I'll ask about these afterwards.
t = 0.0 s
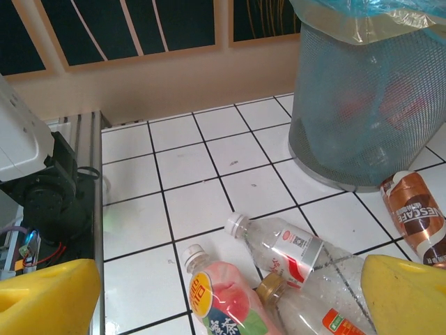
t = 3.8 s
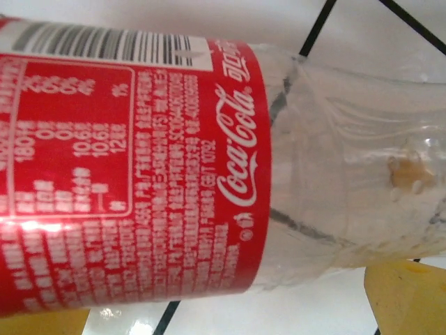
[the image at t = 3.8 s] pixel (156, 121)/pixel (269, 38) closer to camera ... pixel (156, 121)
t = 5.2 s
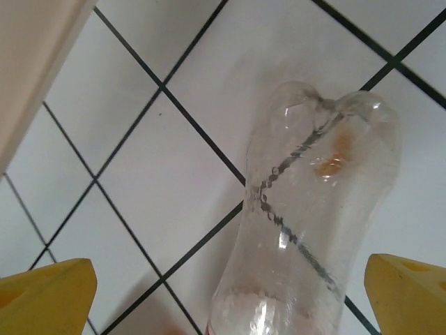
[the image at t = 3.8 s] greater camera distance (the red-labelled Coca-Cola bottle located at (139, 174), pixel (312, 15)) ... pixel (312, 15)
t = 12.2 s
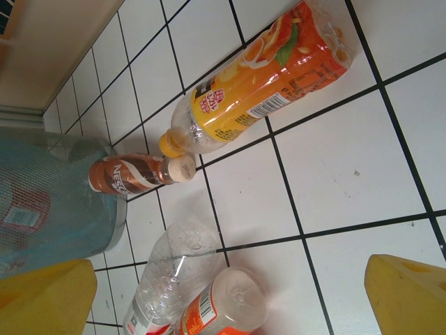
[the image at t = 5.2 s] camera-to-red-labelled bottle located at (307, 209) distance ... 15.6 centimetres
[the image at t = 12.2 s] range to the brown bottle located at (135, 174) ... 34.4 centimetres
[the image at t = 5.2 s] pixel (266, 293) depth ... 16.9 centimetres
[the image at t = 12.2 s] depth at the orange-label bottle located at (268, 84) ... 20.5 centimetres
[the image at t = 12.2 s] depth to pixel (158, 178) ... 33.2 centimetres
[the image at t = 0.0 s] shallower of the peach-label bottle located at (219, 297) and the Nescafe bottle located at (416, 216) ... the peach-label bottle
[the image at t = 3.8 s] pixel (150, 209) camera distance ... 4.3 centimetres
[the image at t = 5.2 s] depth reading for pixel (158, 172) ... 20.1 centimetres
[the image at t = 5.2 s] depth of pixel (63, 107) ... 24.4 centimetres
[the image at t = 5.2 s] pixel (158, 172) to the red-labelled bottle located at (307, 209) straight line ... 10.7 centimetres
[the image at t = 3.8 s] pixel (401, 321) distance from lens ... 7.5 centimetres
